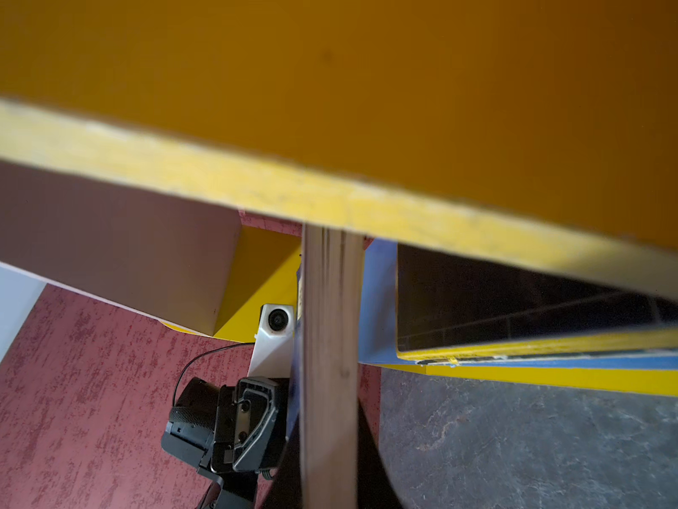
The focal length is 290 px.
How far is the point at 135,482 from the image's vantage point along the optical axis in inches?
24.68

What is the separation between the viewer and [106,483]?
61.5cm

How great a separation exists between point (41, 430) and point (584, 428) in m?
0.99

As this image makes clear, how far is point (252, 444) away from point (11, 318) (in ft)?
3.00

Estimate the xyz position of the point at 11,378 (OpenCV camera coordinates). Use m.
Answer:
(-0.781, 0.276, 0.643)

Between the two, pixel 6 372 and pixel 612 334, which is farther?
pixel 6 372

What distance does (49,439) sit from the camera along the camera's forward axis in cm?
61.9

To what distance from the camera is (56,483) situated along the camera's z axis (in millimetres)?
596

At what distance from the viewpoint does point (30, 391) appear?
642 millimetres

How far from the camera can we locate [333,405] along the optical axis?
0.06 m

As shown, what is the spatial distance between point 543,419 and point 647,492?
0.09 meters

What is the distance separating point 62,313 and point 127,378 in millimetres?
245

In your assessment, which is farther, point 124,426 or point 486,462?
point 124,426

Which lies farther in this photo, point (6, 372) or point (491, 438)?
point (6, 372)

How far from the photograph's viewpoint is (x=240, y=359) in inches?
30.09

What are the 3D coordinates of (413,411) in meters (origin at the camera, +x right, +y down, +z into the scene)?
(0.144, 0.288, 0.576)

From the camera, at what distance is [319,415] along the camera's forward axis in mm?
59
